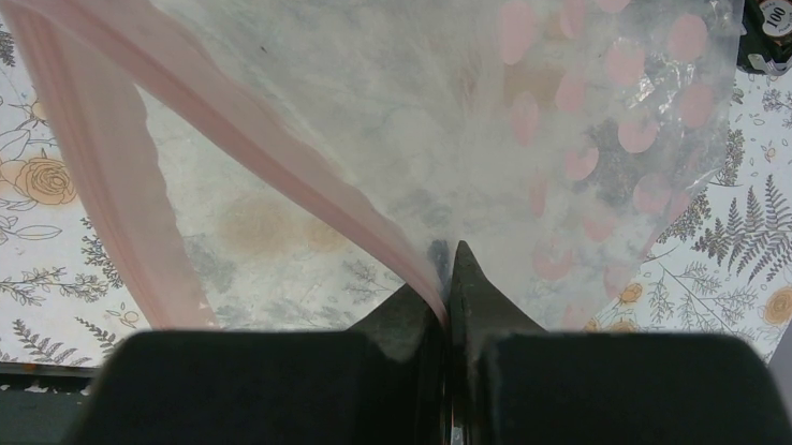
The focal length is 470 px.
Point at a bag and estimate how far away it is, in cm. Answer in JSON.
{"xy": [405, 90], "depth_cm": 28.1}
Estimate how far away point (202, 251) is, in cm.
27.7
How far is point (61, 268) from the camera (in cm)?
26.0
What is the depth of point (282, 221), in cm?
28.5
